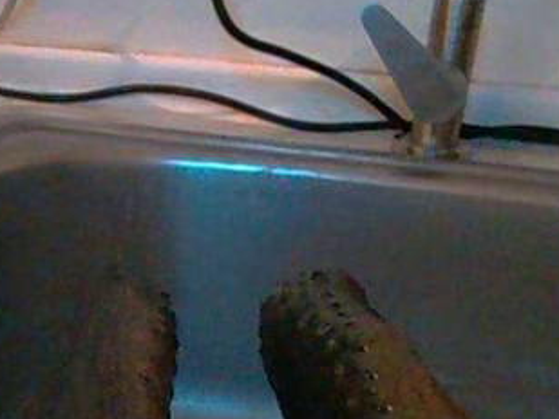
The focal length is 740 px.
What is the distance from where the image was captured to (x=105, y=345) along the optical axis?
3.05 inches

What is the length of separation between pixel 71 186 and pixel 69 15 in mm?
160

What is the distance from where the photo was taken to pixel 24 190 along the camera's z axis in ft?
1.214

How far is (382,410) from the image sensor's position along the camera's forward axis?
7.1 cm

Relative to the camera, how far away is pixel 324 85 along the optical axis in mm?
471

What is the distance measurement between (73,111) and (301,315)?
406 millimetres

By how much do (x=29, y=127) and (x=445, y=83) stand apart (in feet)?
0.774

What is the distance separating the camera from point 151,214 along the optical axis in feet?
1.335

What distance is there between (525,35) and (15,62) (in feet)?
1.098

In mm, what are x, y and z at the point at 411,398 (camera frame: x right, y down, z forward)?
(13, 19, 73)

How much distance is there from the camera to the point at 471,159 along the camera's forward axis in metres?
0.451

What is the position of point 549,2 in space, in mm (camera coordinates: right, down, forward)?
(159, -123, 465)

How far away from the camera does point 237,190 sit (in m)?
0.409

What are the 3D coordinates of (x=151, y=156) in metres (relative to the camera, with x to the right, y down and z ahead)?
(-0.073, -0.030, 0.408)

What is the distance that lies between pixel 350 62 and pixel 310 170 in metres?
0.105

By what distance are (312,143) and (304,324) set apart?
0.375 m

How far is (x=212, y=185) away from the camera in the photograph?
1.341 ft

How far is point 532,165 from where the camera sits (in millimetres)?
454
